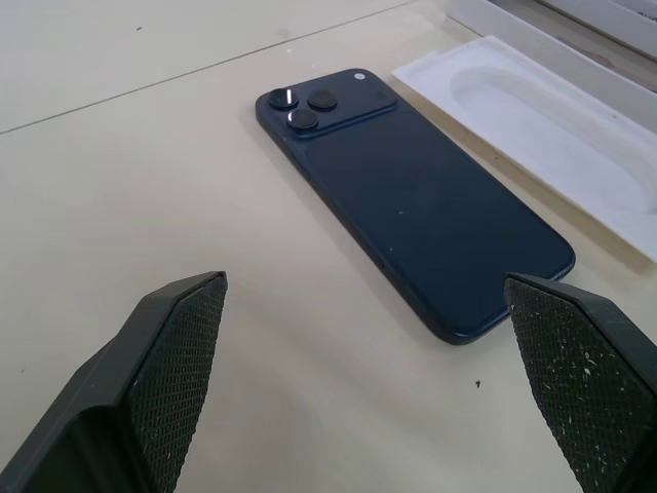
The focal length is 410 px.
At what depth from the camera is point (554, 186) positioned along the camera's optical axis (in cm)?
19.7

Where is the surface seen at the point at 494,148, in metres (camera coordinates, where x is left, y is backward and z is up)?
(-0.087, -0.211, 0.052)

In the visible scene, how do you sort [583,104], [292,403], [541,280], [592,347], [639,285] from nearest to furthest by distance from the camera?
1. [592,347]
2. [541,280]
3. [292,403]
4. [639,285]
5. [583,104]

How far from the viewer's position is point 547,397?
82 mm

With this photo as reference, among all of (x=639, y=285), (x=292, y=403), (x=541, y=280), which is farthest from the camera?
(x=639, y=285)

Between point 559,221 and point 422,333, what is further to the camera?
point 559,221

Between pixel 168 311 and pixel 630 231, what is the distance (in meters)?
0.205

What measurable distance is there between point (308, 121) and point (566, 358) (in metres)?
0.162

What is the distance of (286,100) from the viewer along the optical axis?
0.211m

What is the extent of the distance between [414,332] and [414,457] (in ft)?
0.152

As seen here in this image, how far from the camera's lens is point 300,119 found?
20.3 cm

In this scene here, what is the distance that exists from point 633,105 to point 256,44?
0.765ft

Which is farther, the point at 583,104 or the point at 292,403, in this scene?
the point at 583,104

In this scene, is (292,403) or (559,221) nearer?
(292,403)

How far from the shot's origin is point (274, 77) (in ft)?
0.799

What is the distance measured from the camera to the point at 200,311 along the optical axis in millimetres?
85

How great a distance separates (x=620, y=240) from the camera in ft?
0.633

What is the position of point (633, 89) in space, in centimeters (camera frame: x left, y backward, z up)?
(-17.7, -23.1, 9.2)

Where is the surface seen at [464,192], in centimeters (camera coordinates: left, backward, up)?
(-6.3, -18.8, 2.6)

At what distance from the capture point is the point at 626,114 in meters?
0.235

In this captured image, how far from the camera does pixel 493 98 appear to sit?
24.3 cm

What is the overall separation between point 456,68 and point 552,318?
21.2 cm

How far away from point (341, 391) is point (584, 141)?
0.650ft
